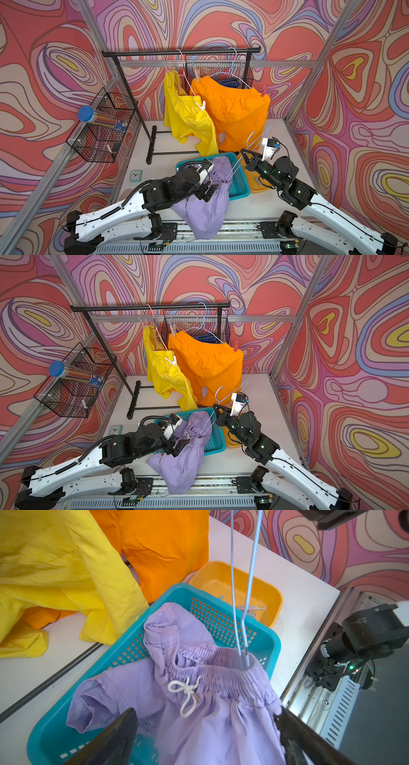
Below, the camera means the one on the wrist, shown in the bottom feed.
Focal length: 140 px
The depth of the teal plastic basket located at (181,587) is 0.327 m.
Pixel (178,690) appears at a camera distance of 0.237 m.
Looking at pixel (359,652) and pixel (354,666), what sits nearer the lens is pixel (359,652).
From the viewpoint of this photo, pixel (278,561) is 0.555 m away.
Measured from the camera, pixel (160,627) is 0.272 m away.
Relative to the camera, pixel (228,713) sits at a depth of 0.173 m.
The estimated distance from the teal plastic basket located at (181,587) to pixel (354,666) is 0.478 m.
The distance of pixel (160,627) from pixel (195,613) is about 0.114 m.
